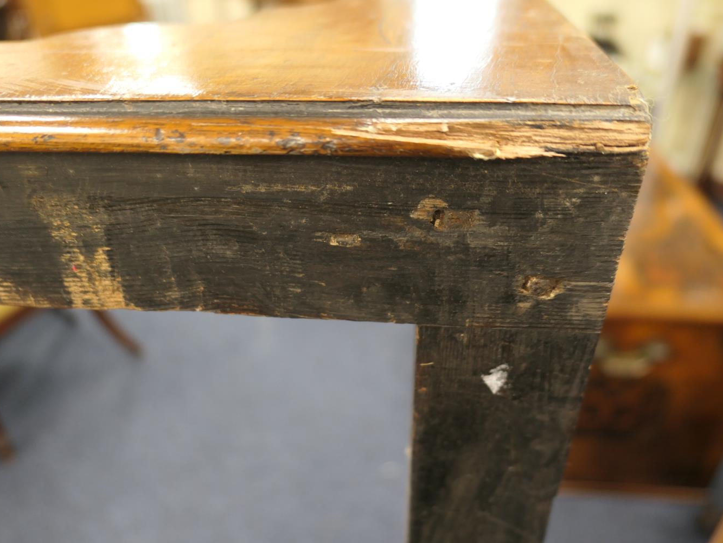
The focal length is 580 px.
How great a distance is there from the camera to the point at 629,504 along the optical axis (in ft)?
4.25

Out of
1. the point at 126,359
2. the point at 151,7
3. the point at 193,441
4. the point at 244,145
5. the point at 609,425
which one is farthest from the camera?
the point at 151,7

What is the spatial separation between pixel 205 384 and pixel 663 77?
1.94 meters

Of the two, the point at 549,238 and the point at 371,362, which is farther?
the point at 371,362

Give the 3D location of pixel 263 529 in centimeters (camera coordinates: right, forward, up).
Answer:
(-21, 126, -56)

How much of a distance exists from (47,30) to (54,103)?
8.15 ft

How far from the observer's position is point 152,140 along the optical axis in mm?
263

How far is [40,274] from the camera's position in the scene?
329mm

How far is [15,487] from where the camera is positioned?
1.34m

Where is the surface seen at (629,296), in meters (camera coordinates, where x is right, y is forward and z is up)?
(0.50, 1.08, -0.05)

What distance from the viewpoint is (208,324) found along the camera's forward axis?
1.82 metres

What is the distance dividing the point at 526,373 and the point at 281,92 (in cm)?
21

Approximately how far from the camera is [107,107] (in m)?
0.27

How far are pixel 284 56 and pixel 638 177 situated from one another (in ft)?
0.69

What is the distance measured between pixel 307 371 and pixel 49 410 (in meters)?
0.70

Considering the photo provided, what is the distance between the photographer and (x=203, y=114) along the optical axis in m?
0.26

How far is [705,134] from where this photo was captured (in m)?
2.53

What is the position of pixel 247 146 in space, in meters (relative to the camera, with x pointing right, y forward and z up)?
(-0.05, 0.26, 0.06)

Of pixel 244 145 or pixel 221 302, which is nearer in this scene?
pixel 244 145

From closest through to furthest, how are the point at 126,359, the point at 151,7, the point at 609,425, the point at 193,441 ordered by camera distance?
the point at 609,425 → the point at 193,441 → the point at 126,359 → the point at 151,7

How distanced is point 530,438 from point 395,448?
1094 mm

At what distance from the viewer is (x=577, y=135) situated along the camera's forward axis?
0.82 ft

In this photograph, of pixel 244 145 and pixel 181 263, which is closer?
pixel 244 145
